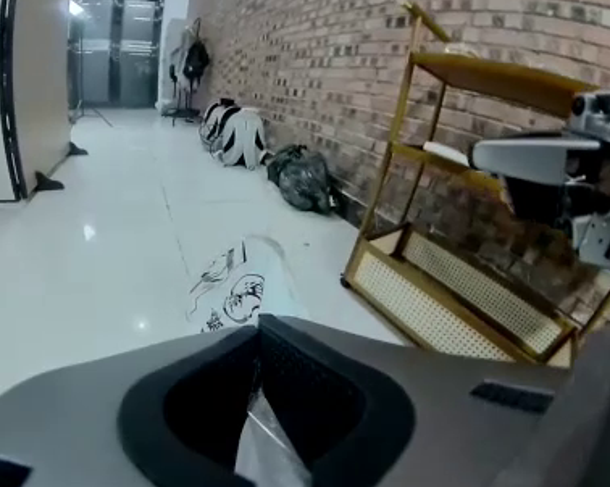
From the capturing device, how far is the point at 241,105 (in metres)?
1.950

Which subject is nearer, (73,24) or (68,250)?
(68,250)

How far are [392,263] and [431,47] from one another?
0.781 m

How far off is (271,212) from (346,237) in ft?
1.187

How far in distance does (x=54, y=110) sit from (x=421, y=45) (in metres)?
1.933

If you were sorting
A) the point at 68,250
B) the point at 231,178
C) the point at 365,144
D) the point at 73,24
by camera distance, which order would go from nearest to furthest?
1. the point at 68,250
2. the point at 365,144
3. the point at 231,178
4. the point at 73,24

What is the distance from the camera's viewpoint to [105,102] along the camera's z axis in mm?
3336

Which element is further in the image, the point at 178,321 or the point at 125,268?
the point at 125,268

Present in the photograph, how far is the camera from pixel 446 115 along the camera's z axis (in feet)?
2.418

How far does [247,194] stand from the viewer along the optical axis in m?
1.251

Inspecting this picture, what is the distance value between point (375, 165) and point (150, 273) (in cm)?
96.3

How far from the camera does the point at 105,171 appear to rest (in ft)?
3.587

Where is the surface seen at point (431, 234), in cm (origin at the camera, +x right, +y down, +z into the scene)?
(43.1, -2.1, 81.4)

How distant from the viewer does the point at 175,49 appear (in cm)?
238.5

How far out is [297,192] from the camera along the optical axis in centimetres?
113.4

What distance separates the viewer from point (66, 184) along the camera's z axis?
33.65 inches

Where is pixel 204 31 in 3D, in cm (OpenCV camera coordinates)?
(-137.2, -313.2, 253.1)

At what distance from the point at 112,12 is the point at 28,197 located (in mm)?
5112

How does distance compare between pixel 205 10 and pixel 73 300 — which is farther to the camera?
pixel 205 10

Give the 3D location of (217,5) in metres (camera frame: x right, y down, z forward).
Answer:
(-0.983, -3.016, 2.044)

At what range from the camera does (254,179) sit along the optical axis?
4.805 ft

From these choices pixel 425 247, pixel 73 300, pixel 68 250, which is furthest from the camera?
pixel 425 247

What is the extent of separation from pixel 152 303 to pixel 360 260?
566 millimetres
